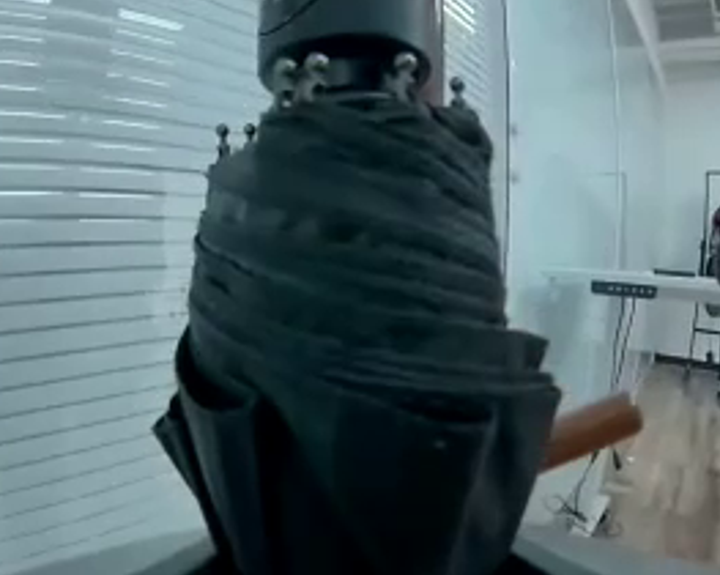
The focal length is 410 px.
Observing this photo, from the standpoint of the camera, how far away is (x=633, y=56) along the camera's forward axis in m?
1.781

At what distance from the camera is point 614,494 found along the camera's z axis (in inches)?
55.46

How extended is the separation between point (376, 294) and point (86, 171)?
1.104 ft

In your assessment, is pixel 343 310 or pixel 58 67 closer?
pixel 343 310

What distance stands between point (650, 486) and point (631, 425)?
6.236 ft

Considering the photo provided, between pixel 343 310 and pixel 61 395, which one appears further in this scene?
pixel 61 395

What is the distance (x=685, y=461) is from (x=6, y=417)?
2.360 metres

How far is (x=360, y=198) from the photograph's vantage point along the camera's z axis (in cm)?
6.4

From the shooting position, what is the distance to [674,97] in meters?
2.775

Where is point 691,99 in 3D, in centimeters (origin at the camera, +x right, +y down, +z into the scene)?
(266.5, -155.8, 270.0)

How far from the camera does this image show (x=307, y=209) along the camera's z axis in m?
0.064

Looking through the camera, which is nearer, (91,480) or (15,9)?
(15,9)

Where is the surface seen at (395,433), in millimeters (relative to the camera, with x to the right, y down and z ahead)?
(5, 21, 56)

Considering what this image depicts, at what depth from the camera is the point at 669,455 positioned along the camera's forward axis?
5.369 ft

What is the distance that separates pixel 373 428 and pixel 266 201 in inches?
1.54

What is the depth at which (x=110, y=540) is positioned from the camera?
33.1 centimetres

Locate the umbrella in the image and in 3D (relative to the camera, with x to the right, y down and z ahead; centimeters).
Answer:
(354, 412), at (-0.1, 1.7, 5.5)

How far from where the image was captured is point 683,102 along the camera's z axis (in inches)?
107.90
